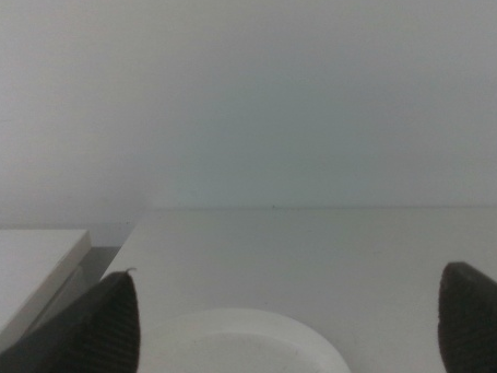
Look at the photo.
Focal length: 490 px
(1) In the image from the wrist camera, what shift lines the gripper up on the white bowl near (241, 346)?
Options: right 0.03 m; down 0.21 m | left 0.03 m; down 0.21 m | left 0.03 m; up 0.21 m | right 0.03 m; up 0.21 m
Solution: left 0.03 m; down 0.21 m
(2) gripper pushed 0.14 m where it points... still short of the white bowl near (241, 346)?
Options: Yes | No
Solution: Yes
